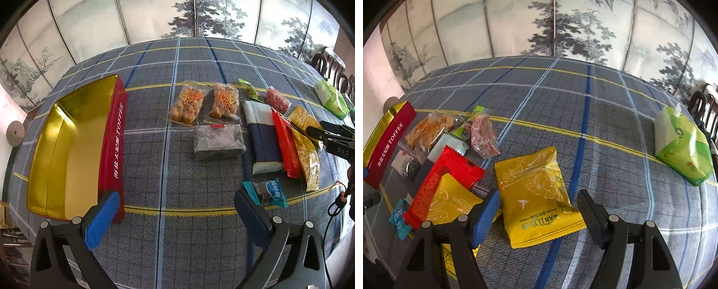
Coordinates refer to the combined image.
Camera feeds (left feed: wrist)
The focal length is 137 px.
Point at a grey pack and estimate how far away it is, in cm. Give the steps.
Pixel: (217, 142)
Edge pixels: (217, 124), (220, 158)
Apparent size = √((220 − 217)² + (158 − 124)²) = 34 px
Actual size ≈ 4.0 cm
Depth = focal length × actual size / apparent size = 137 × 4.0 / 34 = 16.1 cm
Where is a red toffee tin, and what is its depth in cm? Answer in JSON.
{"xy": [112, 142], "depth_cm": 14.8}
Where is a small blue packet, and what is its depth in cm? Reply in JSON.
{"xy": [271, 193], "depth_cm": 11.4}
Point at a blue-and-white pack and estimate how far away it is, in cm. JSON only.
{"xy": [261, 137], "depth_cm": 15.5}
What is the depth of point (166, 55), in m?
0.311
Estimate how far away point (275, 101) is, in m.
0.178
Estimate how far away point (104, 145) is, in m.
0.130
